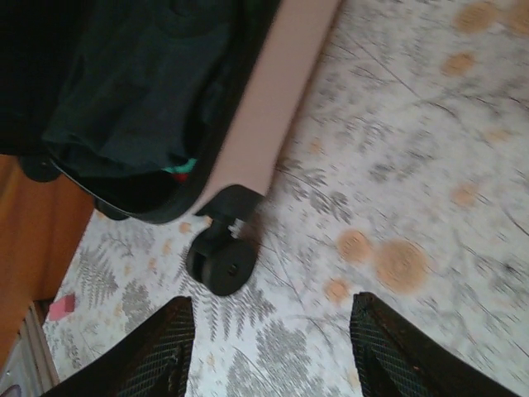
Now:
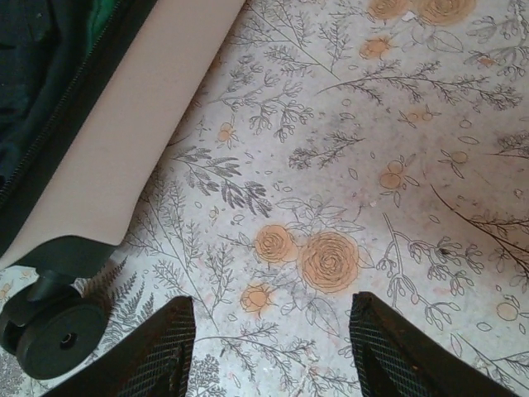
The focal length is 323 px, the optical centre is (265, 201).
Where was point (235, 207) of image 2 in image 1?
[321, 212]
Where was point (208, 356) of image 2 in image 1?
[298, 330]
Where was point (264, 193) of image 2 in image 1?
[346, 203]
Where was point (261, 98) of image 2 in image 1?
[346, 115]
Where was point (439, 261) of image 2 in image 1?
[503, 276]
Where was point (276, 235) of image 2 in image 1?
[355, 239]
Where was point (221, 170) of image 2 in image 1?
[310, 180]
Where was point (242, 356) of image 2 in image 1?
[324, 335]
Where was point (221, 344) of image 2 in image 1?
[308, 323]
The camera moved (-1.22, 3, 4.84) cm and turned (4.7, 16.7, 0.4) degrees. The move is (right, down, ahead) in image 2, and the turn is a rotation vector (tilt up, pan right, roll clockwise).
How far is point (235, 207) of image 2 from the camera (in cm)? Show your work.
In image 1: (321, 212)
Lens distortion: small
With the camera's turn undone = (321, 212) rotated by (-4.7, -16.7, -0.4) degrees = (226, 239)
Parallax in y = 239 - 207 = 32 px
Pixels from centre = 239 - 201 = 38 px
Depth = (focal length × move down - pixels from centre × move ahead) / parallax = (323 × 3 - 38 × 4.84) / 32 = (969 - 183.92) / 32 = 785.08 / 32 = 24.5 cm
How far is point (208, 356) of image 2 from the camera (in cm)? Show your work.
In image 1: (298, 330)
Lens distortion: small
With the camera's turn undone = (298, 330) rotated by (-4.7, -16.7, -0.4) degrees = (203, 364)
Parallax in y = 364 - 356 = 8 px, too small to triangulate
Depth by eye ≈ 21.8 cm
